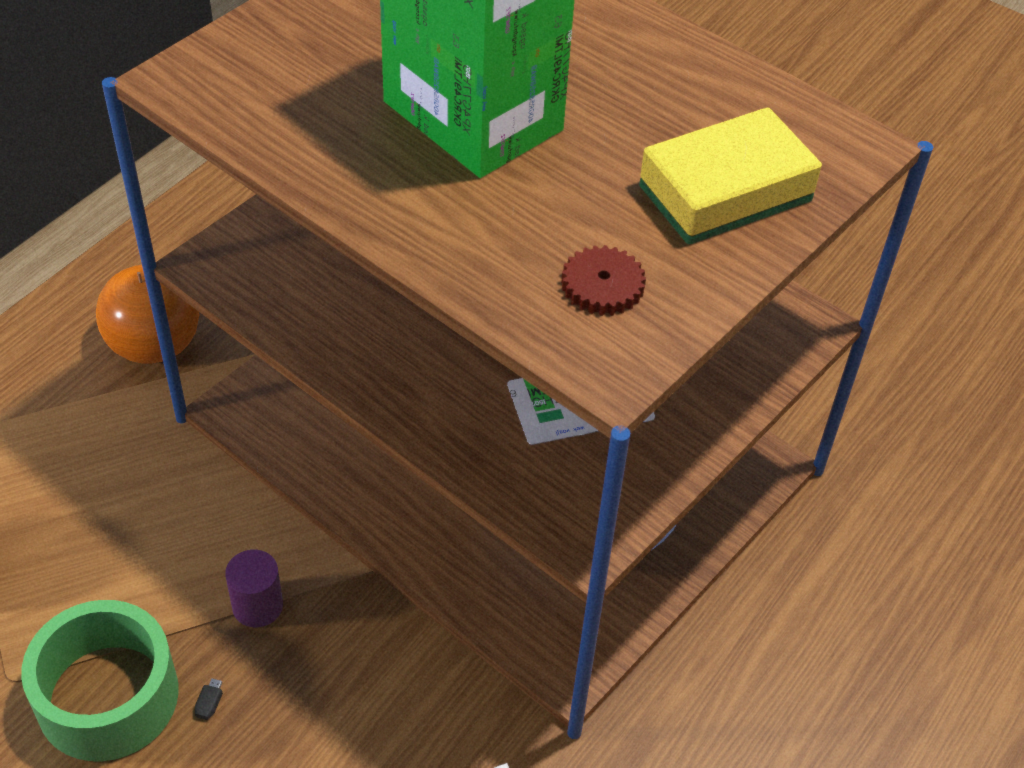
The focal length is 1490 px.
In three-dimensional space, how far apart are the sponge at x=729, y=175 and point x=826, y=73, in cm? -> 69.4
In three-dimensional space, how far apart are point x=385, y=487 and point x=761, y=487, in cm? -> 28.6
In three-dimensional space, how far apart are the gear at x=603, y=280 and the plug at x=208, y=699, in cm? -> 42.1
